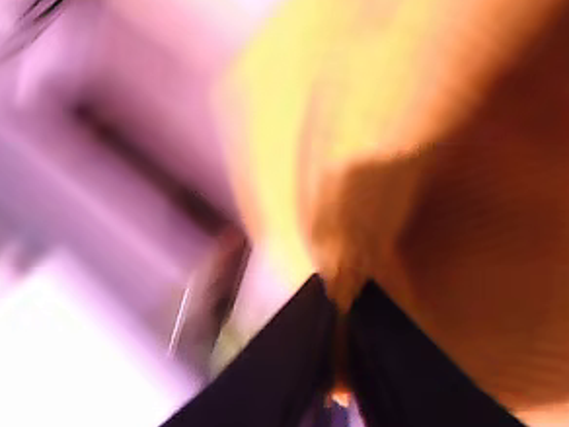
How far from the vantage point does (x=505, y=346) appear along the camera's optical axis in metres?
0.138

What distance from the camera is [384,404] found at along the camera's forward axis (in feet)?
0.314

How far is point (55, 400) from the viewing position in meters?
0.410

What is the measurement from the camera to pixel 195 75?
271 mm

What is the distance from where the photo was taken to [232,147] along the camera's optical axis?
0.273 metres

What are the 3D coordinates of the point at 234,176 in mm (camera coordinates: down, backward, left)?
(-12, -280, 16)

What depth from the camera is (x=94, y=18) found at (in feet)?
0.952

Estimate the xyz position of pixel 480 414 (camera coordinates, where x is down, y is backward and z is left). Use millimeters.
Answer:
(20, -91, -20)

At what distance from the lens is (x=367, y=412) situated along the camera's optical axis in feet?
0.352

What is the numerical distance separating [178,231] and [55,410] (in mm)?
148

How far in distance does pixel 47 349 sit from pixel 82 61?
0.147m

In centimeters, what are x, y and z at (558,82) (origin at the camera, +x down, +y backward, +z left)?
(-2.5, -16.3, -5.2)

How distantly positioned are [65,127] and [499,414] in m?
0.265

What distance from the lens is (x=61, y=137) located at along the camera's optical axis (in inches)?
13.11

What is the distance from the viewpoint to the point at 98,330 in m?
0.365
